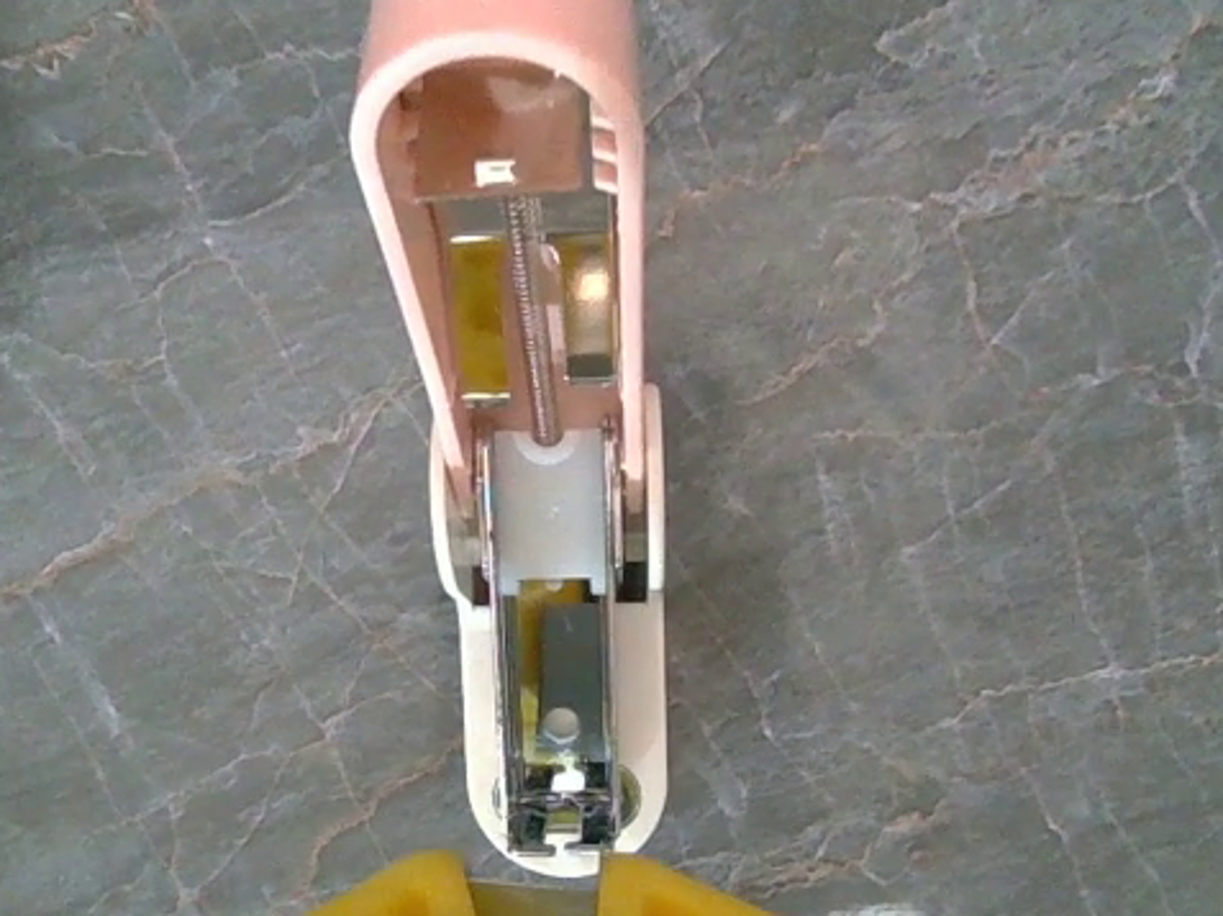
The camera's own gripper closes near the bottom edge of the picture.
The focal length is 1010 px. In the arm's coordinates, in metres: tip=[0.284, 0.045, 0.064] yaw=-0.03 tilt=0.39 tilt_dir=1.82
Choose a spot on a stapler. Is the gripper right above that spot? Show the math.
Stapler: at (498, 124)
Spot straight below the gripper: (550, 910)
Error right in the image ≈ -0.002 m
Error up in the image ≈ 0.067 m
Image right, in the arm's axes = (cos(yaw), sin(yaw)) = (cos(-0.03), sin(-0.03)) = (1.000, -0.030)
Image up, in the arm's axes = (-sin(yaw), cos(yaw)) = (0.030, 1.000)
Move = error right * image right + error up * image up = -0.002 * (1.000, -0.030) + 0.067 * (0.030, 1.000) = (0.000, 0.067) m
New position = tip + move = (0.284, 0.045) + (0.000, 0.067) = (0.284, 0.112) m
Distance to move = sqrt(0.000^2 + 0.067^2) = 0.067 m
Lined up (within 0.02 m)? 0.067 >= 0.02, so no
